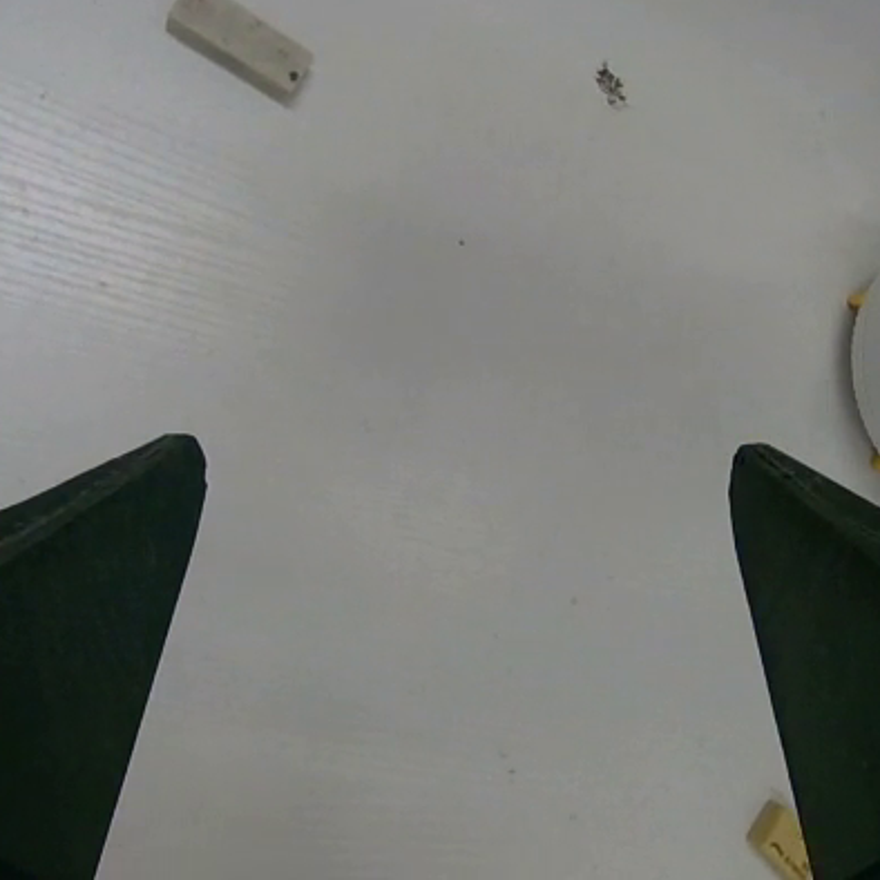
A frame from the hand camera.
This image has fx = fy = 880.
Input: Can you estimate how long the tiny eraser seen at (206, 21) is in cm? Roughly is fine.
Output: 5 cm
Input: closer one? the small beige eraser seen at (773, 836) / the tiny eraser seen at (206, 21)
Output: The tiny eraser
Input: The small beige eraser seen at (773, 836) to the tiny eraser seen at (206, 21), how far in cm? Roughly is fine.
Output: 43 cm
